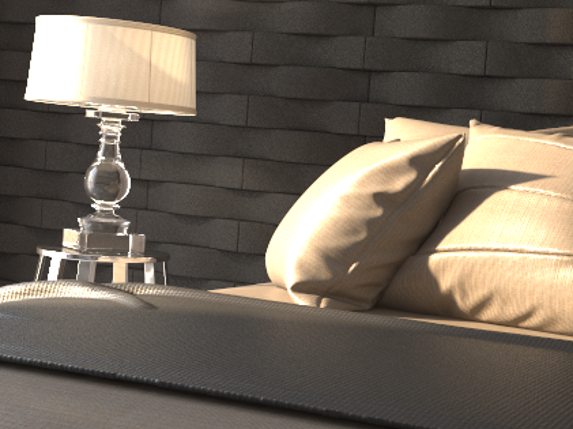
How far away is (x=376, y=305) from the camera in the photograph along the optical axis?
2.48 meters

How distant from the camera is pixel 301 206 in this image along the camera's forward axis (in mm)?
2539

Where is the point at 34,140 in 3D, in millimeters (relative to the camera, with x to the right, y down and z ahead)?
(-847, -251, 4321)

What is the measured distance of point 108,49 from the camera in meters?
3.30

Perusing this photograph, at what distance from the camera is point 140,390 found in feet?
5.37

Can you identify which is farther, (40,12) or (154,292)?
(40,12)

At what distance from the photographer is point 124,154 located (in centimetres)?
412

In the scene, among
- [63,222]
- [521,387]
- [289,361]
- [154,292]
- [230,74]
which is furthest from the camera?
[63,222]

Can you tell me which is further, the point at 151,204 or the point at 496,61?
the point at 151,204

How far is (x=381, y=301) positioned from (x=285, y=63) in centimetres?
150

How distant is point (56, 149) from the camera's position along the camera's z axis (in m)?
4.27

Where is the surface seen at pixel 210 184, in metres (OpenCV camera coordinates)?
(-0.24, -0.10, 3.96)

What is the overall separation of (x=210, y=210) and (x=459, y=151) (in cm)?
168

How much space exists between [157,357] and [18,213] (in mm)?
2769

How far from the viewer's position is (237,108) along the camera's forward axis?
3878 mm

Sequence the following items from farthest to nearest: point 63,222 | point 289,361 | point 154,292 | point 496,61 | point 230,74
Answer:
point 63,222
point 230,74
point 496,61
point 154,292
point 289,361

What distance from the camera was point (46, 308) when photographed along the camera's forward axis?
2.13 meters

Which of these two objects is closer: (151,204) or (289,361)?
(289,361)

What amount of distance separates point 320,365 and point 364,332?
0.99 feet

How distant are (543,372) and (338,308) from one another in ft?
2.34

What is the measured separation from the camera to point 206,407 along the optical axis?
5.10 feet

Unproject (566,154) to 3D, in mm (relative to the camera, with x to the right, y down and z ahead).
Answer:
(566, -122, 2380)

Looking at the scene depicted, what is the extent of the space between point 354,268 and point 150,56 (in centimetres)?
119
